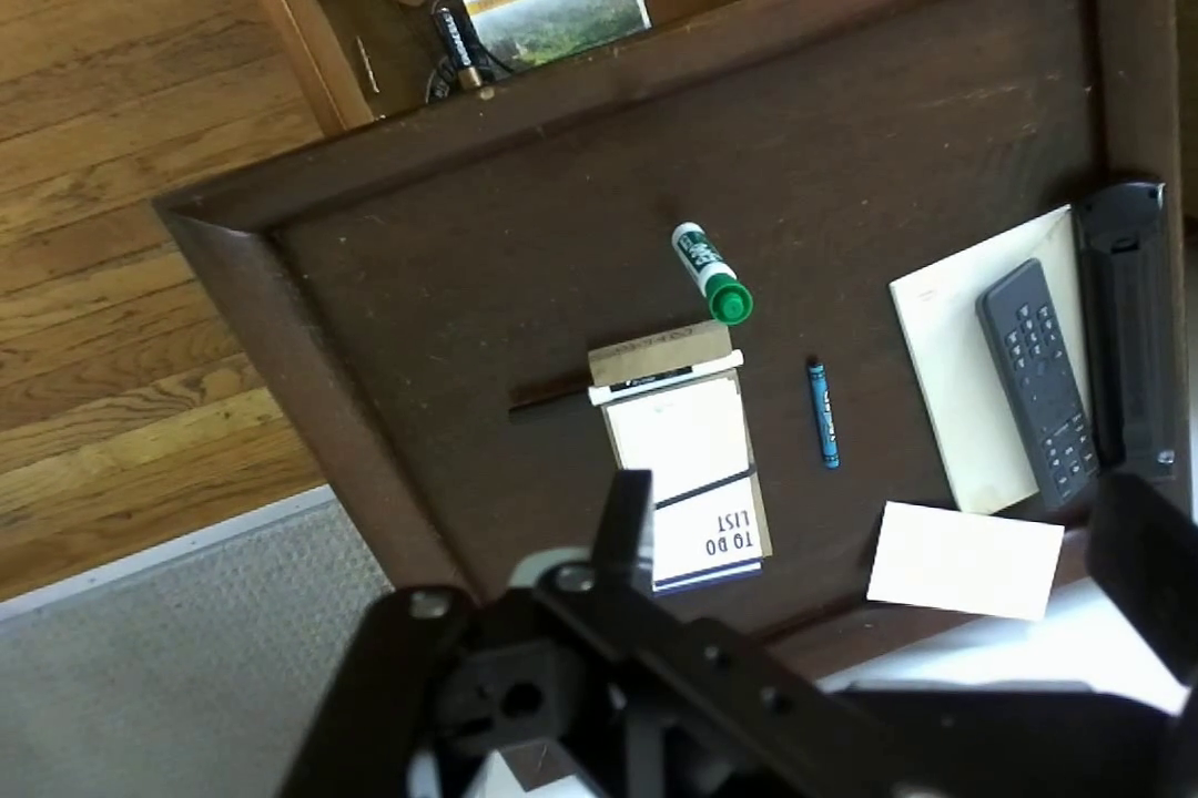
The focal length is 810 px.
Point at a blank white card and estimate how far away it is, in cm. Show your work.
Location: (963, 559)
Edges: (876, 550), (1054, 575)
Span in pixels = √((1054 − 876)² + (575 − 550)²) = 180 px
Real span ≈ 13.0 cm
Depth = focal length × real span ÷ span in pixels = 810 × 13.0 ÷ 180 = 58.5 cm
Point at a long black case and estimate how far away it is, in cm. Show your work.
Location: (1125, 334)
Edges: (1089, 352), (1181, 343)
Span in pixels = √((1181 − 1089)² + (352 − 343)²) = 92 px
Real span ≈ 5.3 cm
Depth = focal length × real span ÷ span in pixels = 810 × 5.3 ÷ 92 = 46.7 cm
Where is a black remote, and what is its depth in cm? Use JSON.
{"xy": [1036, 378], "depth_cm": 48.9}
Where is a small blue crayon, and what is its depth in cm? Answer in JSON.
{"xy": [823, 416], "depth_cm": 50.6}
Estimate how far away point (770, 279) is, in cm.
46.8
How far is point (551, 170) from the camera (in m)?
0.420
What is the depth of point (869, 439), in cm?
52.6
